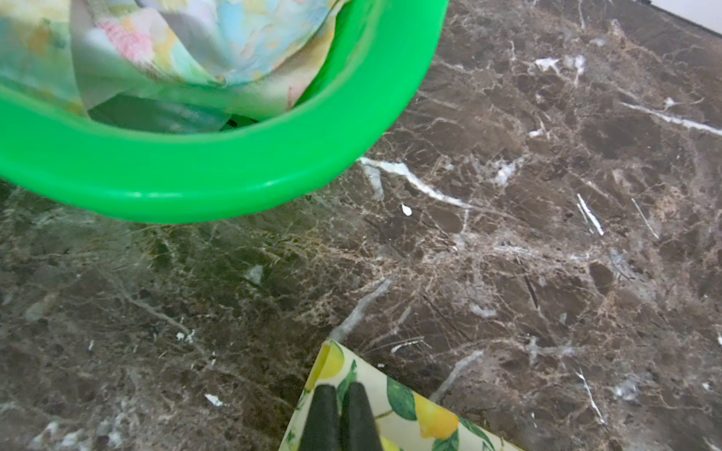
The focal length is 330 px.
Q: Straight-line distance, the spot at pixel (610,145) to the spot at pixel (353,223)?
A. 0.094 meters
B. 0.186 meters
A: B.
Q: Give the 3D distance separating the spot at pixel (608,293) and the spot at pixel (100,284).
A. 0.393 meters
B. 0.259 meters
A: B.
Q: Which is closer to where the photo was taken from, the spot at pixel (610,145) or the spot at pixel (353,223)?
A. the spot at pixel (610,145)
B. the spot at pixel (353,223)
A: B.
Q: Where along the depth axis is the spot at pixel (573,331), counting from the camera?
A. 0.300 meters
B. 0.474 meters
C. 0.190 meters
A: C.
